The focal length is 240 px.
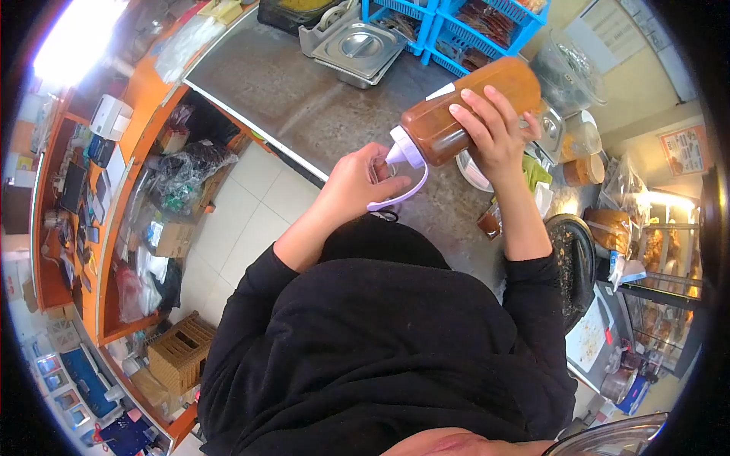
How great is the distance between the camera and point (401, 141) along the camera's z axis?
266 millimetres

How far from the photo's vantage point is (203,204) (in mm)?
1229

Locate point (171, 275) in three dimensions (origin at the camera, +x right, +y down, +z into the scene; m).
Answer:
(-1.293, 0.337, 1.205)

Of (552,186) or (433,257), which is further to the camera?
(552,186)

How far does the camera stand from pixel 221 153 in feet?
3.60

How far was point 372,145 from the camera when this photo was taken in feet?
0.99

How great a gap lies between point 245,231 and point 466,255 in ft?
4.32

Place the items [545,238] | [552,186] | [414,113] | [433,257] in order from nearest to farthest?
[414,113]
[545,238]
[433,257]
[552,186]

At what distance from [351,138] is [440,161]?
1.020 feet

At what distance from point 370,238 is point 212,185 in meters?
1.16

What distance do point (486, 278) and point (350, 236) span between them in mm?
359

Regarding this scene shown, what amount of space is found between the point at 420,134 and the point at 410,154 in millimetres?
28

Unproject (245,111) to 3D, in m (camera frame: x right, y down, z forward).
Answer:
(-0.317, -0.320, 0.539)

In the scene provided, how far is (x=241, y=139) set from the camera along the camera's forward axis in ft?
3.94

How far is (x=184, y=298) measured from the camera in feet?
4.37

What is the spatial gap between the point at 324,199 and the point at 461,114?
0.20 m

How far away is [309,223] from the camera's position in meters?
0.30

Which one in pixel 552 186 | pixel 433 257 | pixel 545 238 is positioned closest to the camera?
pixel 545 238

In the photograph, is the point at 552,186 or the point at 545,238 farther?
the point at 552,186

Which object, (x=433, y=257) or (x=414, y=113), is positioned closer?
(x=414, y=113)

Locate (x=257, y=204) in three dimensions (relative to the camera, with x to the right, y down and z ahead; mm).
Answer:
(-638, -135, 1372)

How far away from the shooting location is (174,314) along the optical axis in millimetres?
1279

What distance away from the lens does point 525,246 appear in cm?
27.6
